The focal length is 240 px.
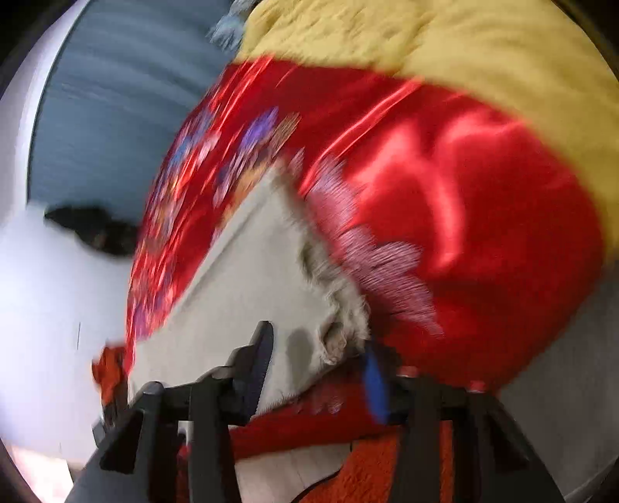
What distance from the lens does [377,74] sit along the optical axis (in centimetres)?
13.0

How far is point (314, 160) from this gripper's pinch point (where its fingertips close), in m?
0.109

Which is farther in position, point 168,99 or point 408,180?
point 168,99

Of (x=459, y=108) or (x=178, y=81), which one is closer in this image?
(x=459, y=108)

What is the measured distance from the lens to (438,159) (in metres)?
0.090

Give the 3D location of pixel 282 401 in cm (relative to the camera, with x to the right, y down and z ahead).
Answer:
(-1.9, 8.7, 12.7)

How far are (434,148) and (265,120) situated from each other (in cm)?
23.1

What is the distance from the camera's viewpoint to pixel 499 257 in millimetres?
70

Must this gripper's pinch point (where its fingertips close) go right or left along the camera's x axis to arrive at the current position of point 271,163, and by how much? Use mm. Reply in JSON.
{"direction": "left", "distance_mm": 40}

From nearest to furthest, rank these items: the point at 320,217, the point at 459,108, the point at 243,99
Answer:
1. the point at 459,108
2. the point at 320,217
3. the point at 243,99

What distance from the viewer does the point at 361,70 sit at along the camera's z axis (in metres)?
0.146

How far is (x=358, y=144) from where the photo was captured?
0.127 meters

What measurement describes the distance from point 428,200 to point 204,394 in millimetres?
116

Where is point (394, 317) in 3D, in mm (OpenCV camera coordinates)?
(37, 26, 102)

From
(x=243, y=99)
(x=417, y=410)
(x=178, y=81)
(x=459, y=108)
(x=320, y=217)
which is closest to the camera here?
(x=417, y=410)

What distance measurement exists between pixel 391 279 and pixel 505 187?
0.221 feet

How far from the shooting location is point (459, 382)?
0.079m

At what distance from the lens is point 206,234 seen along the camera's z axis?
0.293m

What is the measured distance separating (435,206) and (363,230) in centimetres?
3.9

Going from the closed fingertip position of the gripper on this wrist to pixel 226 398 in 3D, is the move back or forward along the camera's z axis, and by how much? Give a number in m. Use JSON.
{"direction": "back", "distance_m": 0.061}

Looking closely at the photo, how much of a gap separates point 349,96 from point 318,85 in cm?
6.8

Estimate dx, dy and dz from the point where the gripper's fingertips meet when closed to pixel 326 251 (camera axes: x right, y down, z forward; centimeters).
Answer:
(0.6, -4.1, 0.1)

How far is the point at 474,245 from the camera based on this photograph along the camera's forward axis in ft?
0.258

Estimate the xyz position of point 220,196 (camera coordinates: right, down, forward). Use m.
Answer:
(-0.125, -0.085, 0.290)

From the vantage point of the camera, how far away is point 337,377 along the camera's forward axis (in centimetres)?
11.6

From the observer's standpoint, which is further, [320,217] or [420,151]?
[320,217]

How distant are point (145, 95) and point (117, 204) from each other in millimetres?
1408
